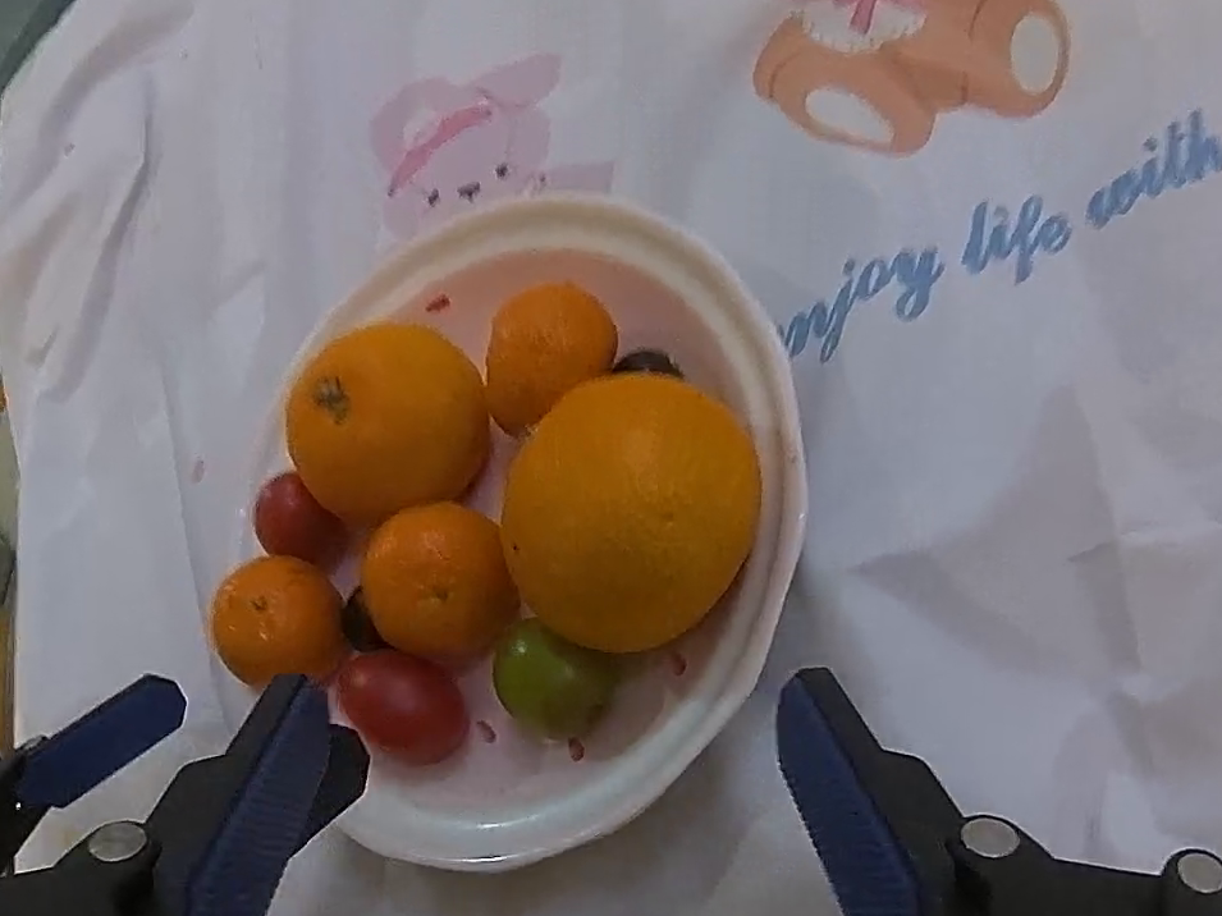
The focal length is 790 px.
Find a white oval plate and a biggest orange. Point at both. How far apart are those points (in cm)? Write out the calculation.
White oval plate: pixel (516, 798), depth: about 19.3 cm
Biggest orange: pixel (636, 480), depth: about 15.7 cm
Difference in the image plane: about 8.6 cm
Depth difference = 19.3 - 15.7 = 3.6 cm
Distance = sqrt(difference in the image plane^2 + depth difference^2) = sqrt(8.6^2 + 3.6^2) = 9.3 cm
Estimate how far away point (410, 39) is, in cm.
33.4
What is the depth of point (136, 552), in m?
0.313
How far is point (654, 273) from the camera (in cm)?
21.0
